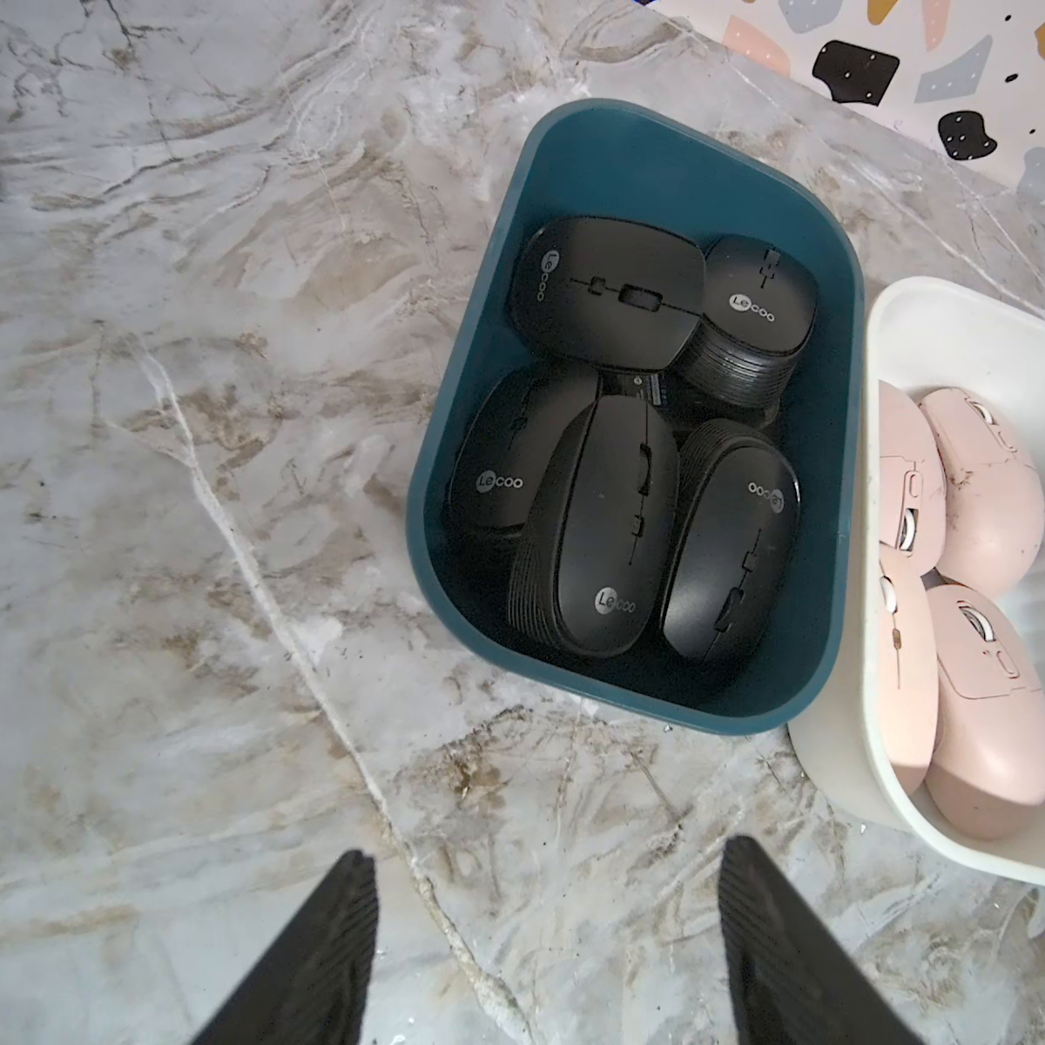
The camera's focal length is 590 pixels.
- In a horizontally flipped copy of this image, which side of the black mouse at (591,553) would the pink mouse at (993,759) be on, right or left?
- Left
- Claim one: the pink mouse at (993,759) sits left of the black mouse at (591,553). Claim two: the pink mouse at (993,759) sits right of the black mouse at (591,553). Which claim is true, the second claim or the first claim?
- The second claim
